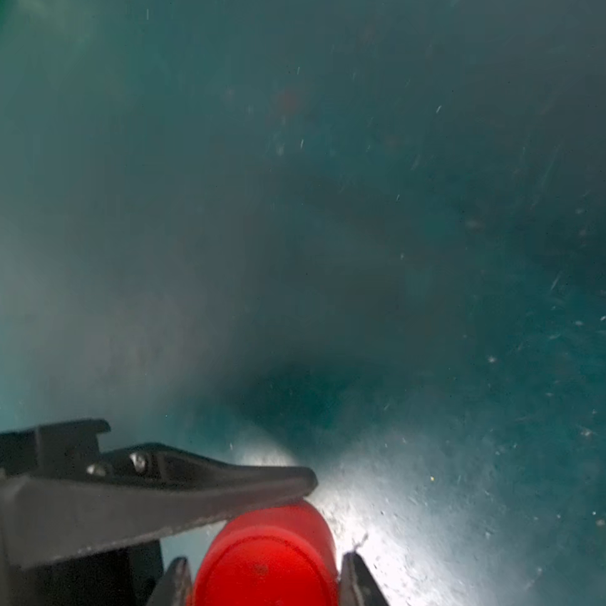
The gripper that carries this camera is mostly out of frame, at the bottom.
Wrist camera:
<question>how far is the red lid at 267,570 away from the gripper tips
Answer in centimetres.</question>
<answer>0.4 centimetres</answer>
